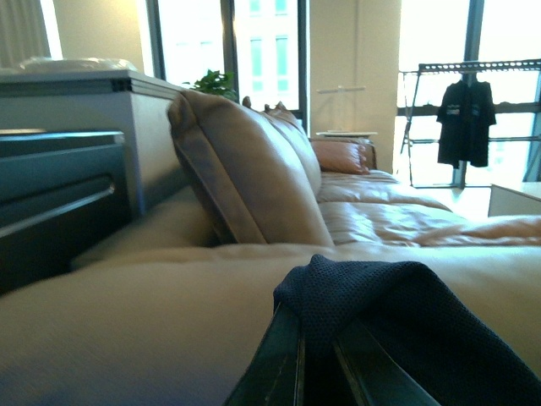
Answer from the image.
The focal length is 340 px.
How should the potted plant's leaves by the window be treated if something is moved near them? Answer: Move slowly and keep clear of the leaves so they don't get bent or torn.
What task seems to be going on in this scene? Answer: A gripper seems to be handling a piece of dark cloth at the sofa.
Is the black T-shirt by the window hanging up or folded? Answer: Hanging up
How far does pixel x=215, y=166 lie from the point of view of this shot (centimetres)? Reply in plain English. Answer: Looking through the camera, pixel x=215, y=166 is about 50.1 cm away.
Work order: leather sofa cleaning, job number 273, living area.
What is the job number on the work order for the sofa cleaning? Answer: 273
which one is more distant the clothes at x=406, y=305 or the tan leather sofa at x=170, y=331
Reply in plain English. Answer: Comparing the clothes at x=406, y=305 with the tan leather sofa at x=170, y=331, the object at greater depth is the tan leather sofa.
